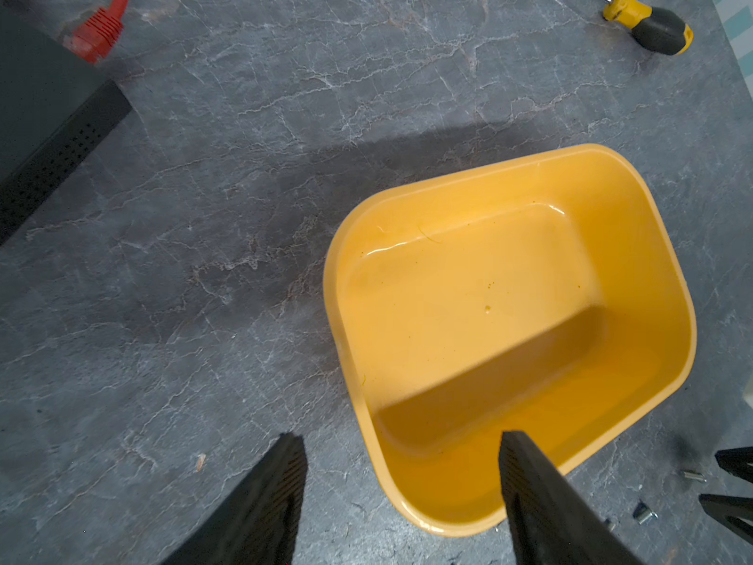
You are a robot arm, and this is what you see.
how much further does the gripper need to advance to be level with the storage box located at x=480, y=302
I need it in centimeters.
14.4cm.
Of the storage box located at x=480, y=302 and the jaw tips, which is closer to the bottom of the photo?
The jaw tips.
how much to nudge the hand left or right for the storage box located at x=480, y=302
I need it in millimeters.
Right by 64mm.
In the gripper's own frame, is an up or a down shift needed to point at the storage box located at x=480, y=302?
Down.
